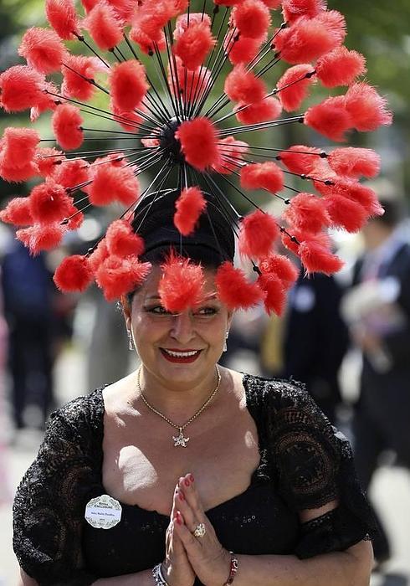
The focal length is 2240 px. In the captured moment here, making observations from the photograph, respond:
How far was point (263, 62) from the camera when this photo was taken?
266 inches

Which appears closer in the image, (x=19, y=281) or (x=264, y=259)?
(x=264, y=259)

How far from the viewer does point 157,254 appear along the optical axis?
600 centimetres

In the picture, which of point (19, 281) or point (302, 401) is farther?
point (19, 281)

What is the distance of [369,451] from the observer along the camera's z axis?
13.2m

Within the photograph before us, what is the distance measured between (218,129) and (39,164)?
53 cm

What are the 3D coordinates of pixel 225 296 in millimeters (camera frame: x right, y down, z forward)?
(53, 10, 5824)

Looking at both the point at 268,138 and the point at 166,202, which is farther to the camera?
the point at 268,138

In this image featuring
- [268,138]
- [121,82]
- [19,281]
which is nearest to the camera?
[121,82]

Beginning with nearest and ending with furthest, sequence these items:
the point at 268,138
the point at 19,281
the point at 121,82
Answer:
the point at 121,82, the point at 19,281, the point at 268,138

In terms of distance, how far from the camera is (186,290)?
5.69 meters

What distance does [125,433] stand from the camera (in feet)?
21.0

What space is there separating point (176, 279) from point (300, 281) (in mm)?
8340

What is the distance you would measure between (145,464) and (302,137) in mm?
12874

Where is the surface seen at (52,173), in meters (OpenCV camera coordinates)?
(-0.41, -0.32, 6.08)

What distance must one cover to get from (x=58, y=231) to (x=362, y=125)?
88 cm

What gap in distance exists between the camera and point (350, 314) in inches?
539

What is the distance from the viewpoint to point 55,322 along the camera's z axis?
22.8 metres

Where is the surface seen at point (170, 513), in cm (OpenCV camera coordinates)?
(-9, 60, 607)

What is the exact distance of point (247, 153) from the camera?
238 inches

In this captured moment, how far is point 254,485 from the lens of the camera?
20.3ft

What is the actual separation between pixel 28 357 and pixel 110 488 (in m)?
15.0

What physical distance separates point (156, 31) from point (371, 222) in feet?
26.6
